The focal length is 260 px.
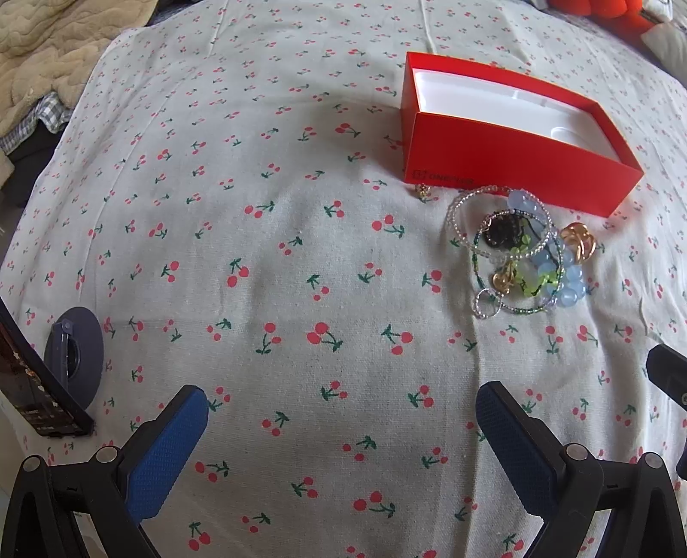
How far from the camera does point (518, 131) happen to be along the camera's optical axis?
14.5cm

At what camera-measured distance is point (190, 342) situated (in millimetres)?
160

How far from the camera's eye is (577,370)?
13.7 cm

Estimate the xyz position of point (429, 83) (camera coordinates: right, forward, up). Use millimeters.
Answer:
(63, 192, 152)

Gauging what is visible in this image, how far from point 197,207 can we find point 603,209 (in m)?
0.307

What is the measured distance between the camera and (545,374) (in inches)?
5.45

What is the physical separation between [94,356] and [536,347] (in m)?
0.287

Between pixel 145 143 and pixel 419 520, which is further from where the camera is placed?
pixel 145 143

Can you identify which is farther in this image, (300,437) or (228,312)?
(228,312)

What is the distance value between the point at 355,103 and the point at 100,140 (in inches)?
13.60

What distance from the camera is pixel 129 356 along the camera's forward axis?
162 millimetres

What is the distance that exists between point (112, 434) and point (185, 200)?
17.0 centimetres

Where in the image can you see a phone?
[30, 386]

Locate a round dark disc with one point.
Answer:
(74, 356)

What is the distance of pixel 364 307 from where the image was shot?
164 mm

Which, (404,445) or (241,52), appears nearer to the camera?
(404,445)

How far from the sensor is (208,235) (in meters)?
0.187

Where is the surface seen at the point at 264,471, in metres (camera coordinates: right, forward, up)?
(-0.037, 0.127, -0.086)

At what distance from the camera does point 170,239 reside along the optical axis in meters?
0.190
